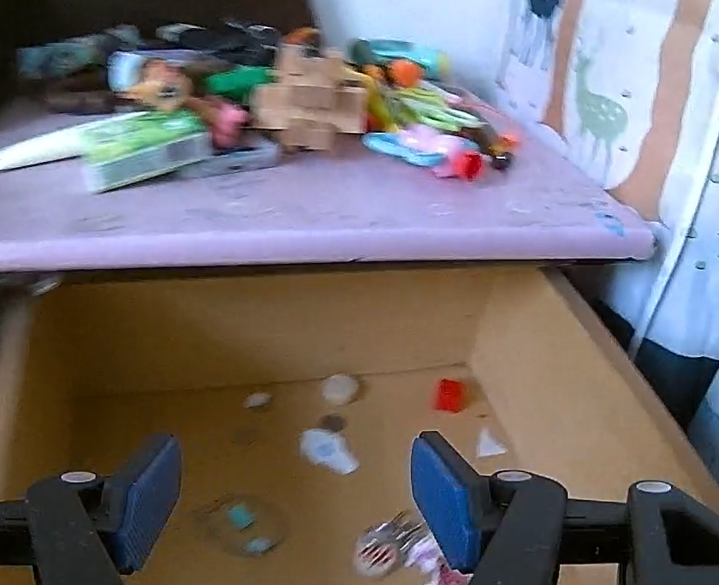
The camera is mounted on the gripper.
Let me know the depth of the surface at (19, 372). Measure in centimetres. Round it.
31 cm

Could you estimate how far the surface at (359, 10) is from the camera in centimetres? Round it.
66 cm

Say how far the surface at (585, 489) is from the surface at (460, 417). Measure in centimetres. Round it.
14 cm

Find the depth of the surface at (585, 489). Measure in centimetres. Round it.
40 cm

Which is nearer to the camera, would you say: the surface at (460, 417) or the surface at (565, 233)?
the surface at (565, 233)

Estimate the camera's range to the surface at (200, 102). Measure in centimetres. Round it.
40 cm

